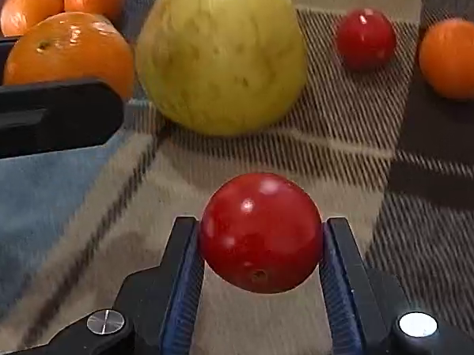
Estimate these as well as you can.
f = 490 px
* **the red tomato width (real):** 2.9cm
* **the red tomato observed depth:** 10.5cm
